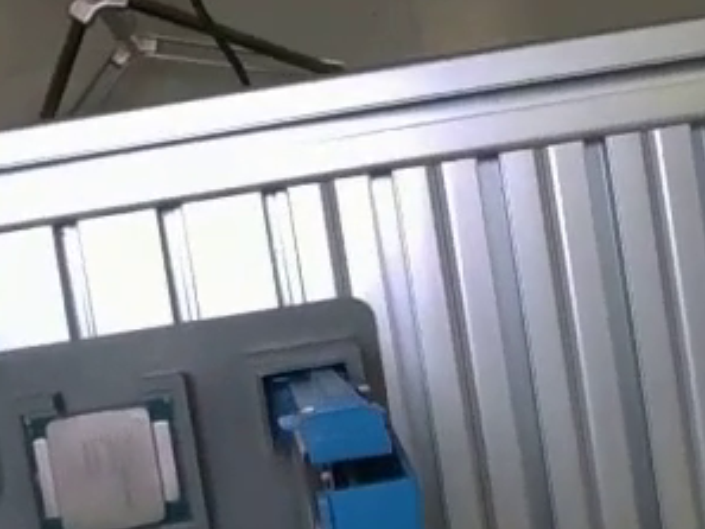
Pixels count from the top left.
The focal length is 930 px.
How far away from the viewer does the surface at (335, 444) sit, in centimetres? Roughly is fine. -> 18
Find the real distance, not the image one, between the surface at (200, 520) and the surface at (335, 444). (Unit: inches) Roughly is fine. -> 6
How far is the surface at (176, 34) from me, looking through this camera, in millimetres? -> 1047
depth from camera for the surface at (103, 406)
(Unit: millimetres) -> 326
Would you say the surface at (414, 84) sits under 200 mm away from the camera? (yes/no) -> no
